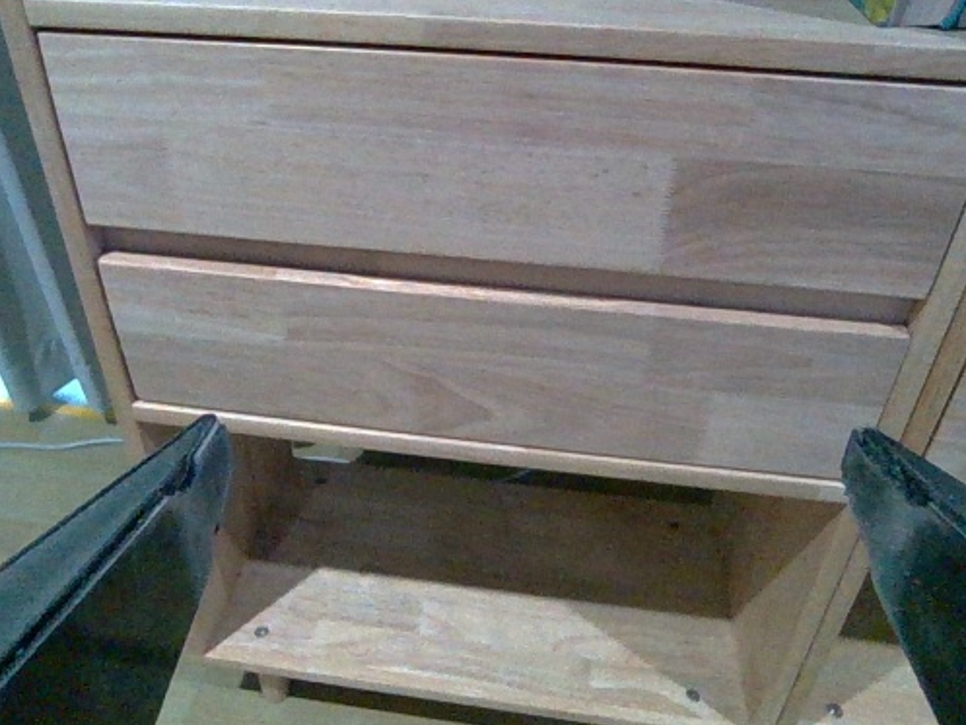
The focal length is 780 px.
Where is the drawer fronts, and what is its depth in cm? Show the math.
Pixel: (516, 170)
Edge pixels: (69, 150), (962, 205)
Span in the image = √((962 − 69)² + (205 − 150)²) = 895 px
True span ≈ 53.7 cm
Depth = focal length × true span / span in the image = 780 × 53.7 / 895 = 46.8 cm
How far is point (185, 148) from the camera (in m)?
0.480
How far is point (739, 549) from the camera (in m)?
0.826
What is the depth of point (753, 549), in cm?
77.9
